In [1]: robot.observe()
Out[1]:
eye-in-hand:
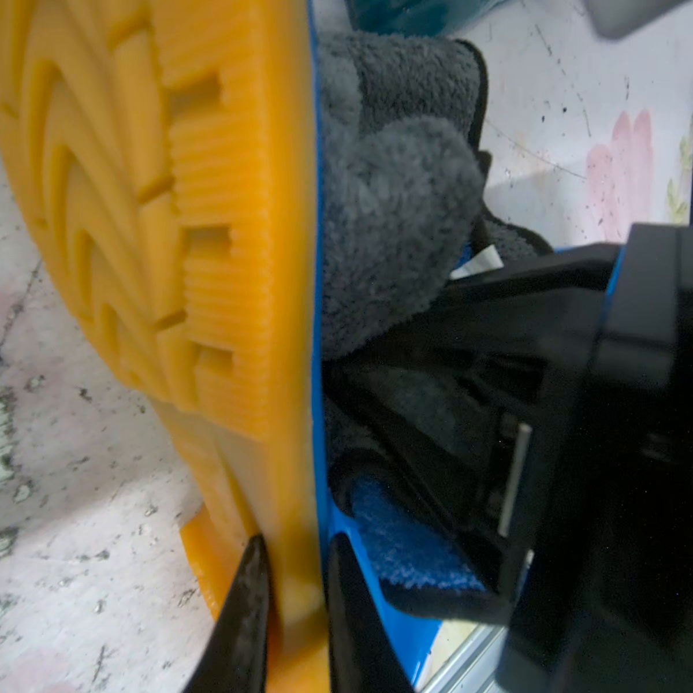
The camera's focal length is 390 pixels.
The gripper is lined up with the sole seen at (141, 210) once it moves 2.4 cm left and 7.7 cm up.
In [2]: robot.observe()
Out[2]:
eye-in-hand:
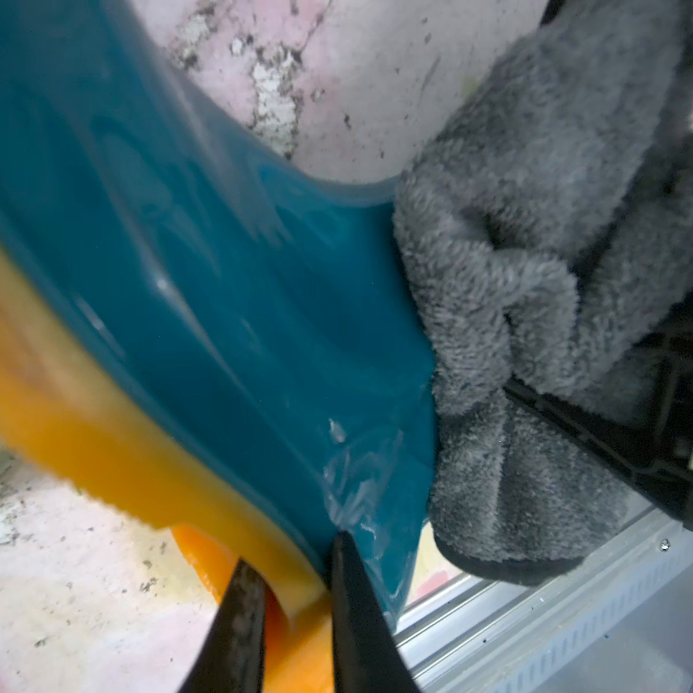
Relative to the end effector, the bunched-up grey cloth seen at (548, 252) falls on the right.
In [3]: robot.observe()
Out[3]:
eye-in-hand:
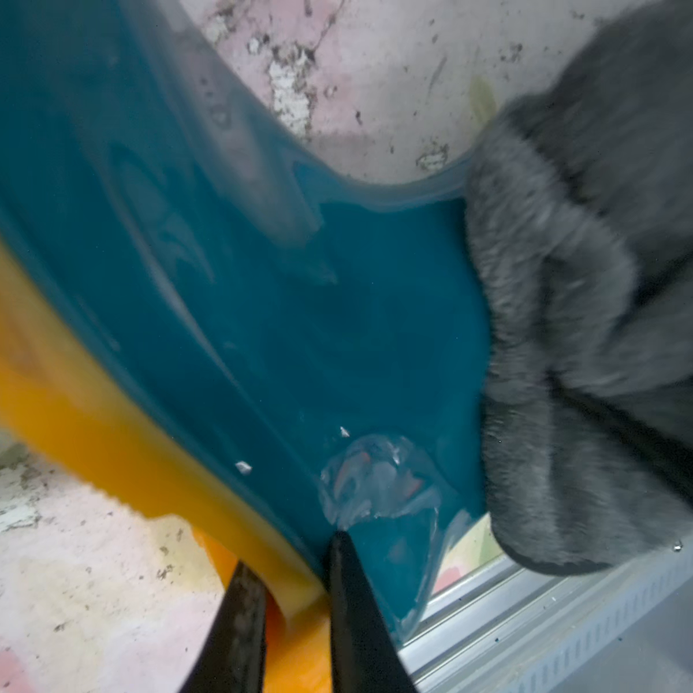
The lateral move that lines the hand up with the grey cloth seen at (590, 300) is 6.9 cm right.
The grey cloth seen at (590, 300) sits 9.1 cm from the camera.
